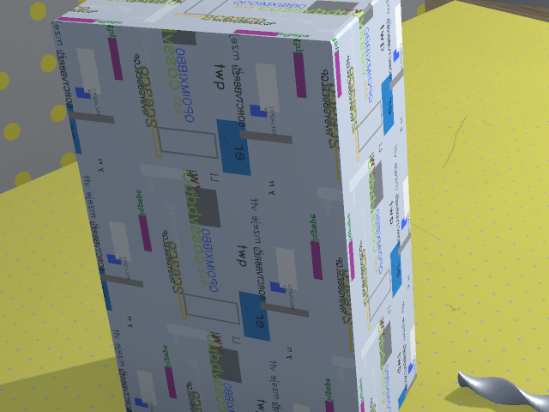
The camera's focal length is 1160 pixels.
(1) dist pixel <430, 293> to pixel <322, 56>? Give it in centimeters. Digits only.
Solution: 19.6
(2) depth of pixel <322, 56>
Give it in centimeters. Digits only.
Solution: 33.2
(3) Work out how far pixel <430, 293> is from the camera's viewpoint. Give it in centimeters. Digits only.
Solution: 50.2
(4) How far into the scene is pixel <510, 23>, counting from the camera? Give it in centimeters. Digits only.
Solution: 77.7
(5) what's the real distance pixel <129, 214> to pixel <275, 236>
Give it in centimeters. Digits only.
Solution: 5.5
